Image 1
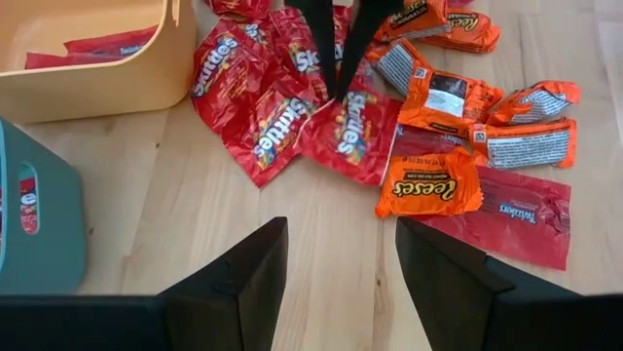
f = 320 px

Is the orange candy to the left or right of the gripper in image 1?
right
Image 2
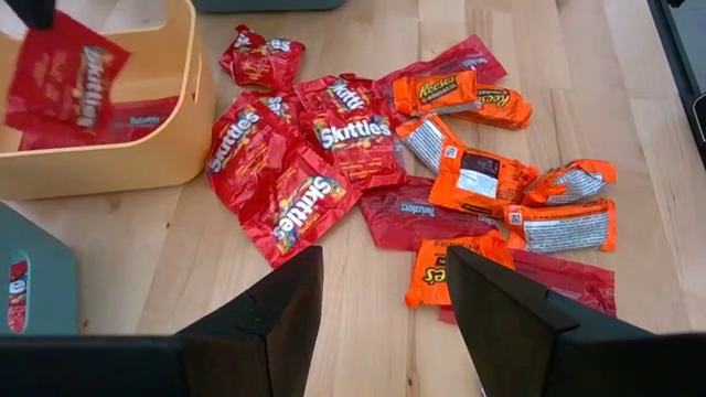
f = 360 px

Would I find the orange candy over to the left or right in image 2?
right
